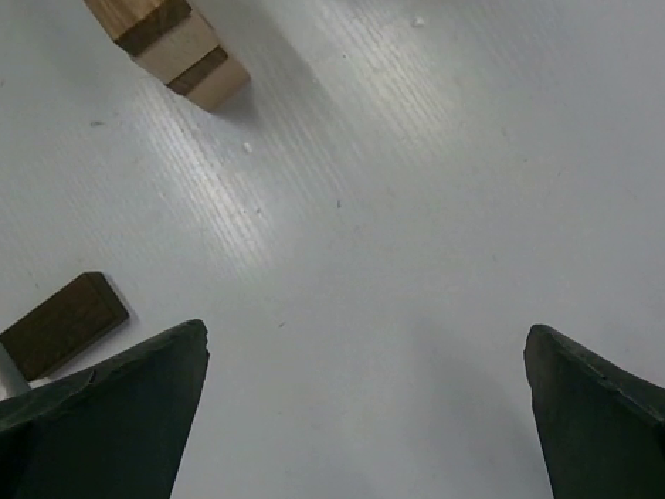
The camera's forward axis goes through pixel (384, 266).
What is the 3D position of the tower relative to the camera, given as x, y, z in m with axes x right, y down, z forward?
[-0.086, -0.095, 0.199]
